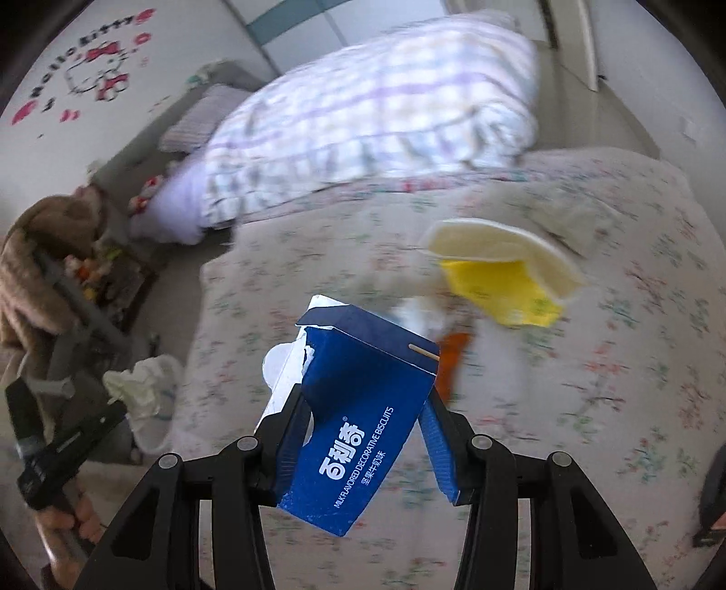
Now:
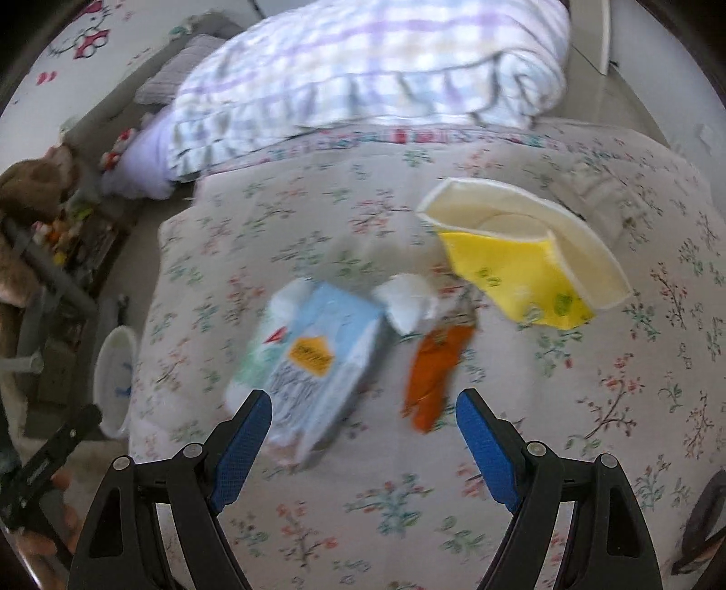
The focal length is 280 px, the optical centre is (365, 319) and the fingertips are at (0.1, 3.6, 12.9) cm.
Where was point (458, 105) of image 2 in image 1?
[451, 155]
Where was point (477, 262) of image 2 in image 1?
[470, 283]
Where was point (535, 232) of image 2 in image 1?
[513, 254]
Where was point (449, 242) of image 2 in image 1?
[448, 270]
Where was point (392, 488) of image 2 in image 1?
[413, 467]
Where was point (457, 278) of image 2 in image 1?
[456, 297]
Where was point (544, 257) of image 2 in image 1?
[522, 272]
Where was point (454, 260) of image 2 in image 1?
[453, 283]
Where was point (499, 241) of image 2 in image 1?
[485, 264]
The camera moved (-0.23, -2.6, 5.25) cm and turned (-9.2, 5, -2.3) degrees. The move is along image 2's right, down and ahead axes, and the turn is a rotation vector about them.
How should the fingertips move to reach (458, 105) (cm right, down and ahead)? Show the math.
Match in image 1: (451, 155)
Lens distortion: too large to triangulate
Depth by eye ≈ 19.6 cm
Right of the camera ≈ 8.8 cm
Down from the camera ≈ -20.2 cm
From the fingertips = (right, down, depth) - fingertips = (8.8, -20.2, 19.6) - (0.1, 3.6, 12.9) = (8.7, -23.8, 6.7) cm
Would the fingertips close on that exact spot? no
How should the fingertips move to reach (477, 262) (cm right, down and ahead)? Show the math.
Match in image 1: (470, 283)
Lens distortion: small
Corrected for the turn = (470, 283) rotated by (9.2, -5, 2.3) degrees = (448, 242)
Shift in x = 448 - 477 = -29 px
Pixels from centre = 448 - 365 = 83 px
Depth = (focal length × move right - pixels from centre × move ahead) / shift = (280 × (-0.23) - 83 × 5.25) / (-29) = (-64.4 - 435.75) / (-29) = -500.15 / (-29) = 17.2 cm
Right of the camera ≈ 7.4 cm
Down from the camera ≈ -3.7 cm
From the fingertips = (right, down, depth) - fingertips = (7.4, -3.7, 17.2) - (0.1, 3.6, 12.9) = (7.3, -7.3, 4.3) cm
Would the fingertips close on that exact spot? no
